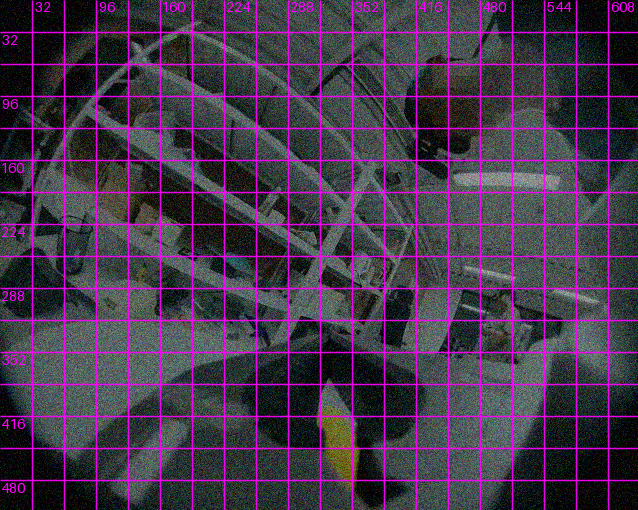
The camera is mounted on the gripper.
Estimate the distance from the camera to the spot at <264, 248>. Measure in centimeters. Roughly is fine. Close to 138 cm.
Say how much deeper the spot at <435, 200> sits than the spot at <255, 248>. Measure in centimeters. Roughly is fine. Just about 73 cm.
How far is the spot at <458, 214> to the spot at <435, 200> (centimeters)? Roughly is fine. I get 48 cm.
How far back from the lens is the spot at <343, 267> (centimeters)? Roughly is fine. About 117 cm from the camera.
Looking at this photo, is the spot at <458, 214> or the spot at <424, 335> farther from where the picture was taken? The spot at <424, 335> is deeper.
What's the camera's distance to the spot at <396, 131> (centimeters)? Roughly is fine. Around 119 cm.
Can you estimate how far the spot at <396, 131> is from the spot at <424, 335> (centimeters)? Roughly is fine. Just about 485 cm.
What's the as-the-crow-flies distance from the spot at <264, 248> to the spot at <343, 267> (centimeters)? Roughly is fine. About 77 cm, straight-line.
